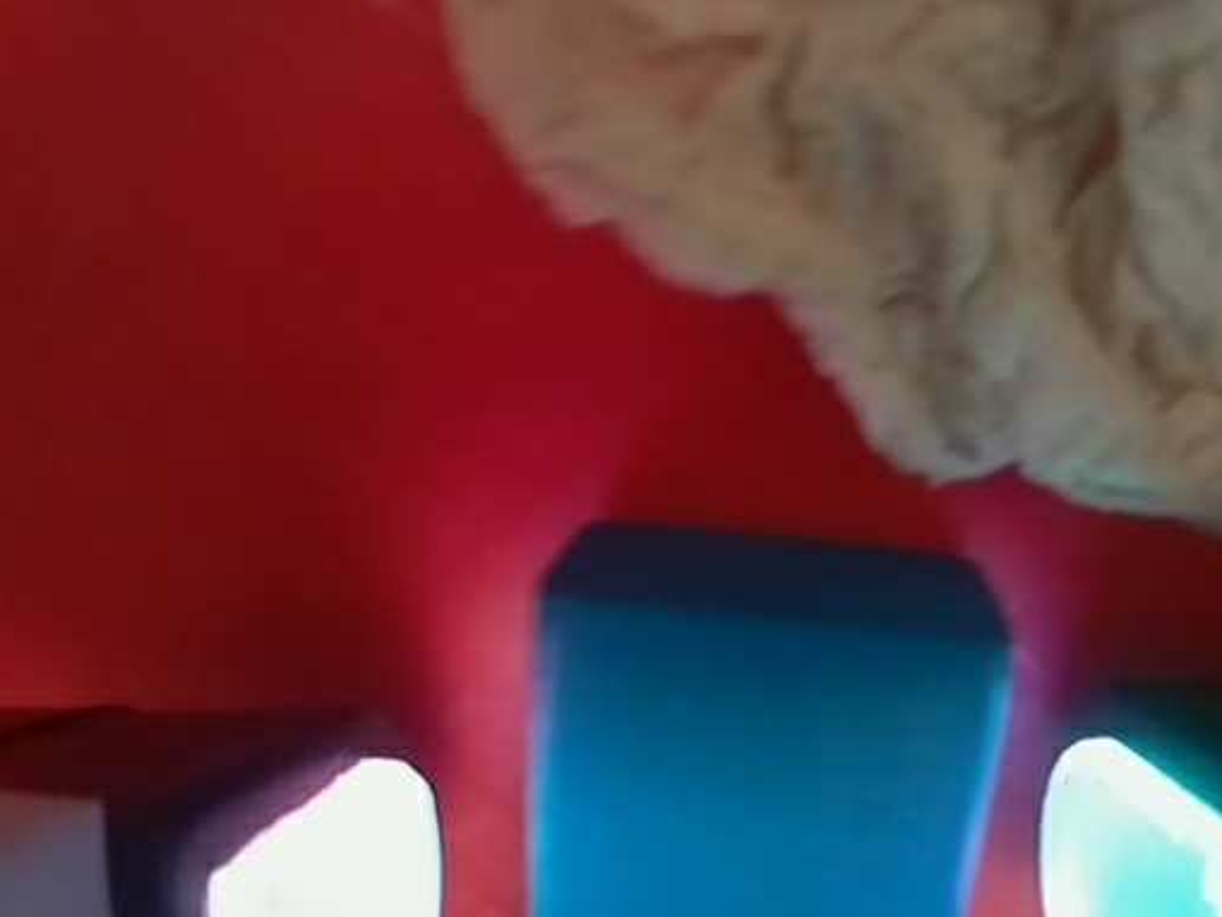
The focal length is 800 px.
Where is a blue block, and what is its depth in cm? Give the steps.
Position in the image: (774, 711)
Opposite edges: (533, 778), (989, 790)
Span in the image = sqrt((989 - 533)^2 + (790 - 778)^2) = 456 px
Real span: about 3.4 cm
Depth = focal length * real span / span in the image = 800 * 3.4 / 456 = 6.0 cm
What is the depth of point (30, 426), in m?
0.072
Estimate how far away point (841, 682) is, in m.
0.056
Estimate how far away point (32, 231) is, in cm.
6.8
